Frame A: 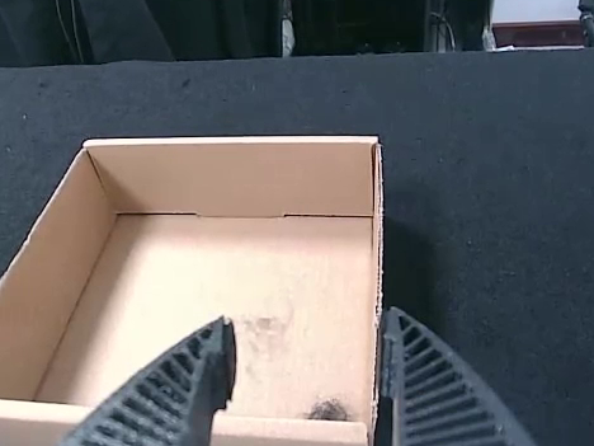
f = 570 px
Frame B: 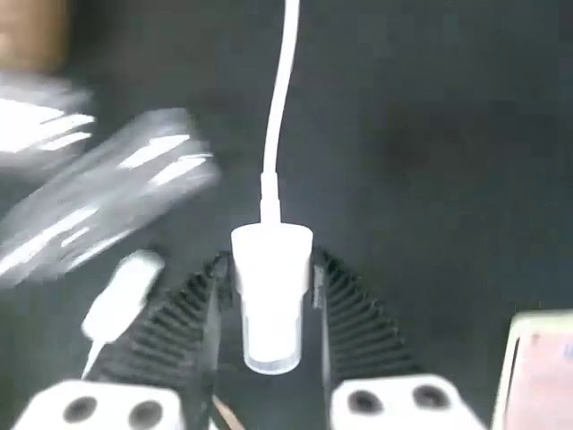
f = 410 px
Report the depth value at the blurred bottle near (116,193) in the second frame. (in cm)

21.9

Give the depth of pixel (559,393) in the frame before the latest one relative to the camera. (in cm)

22.9

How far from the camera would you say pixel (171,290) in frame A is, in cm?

28.5

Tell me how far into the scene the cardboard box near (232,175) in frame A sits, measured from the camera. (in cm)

29.5

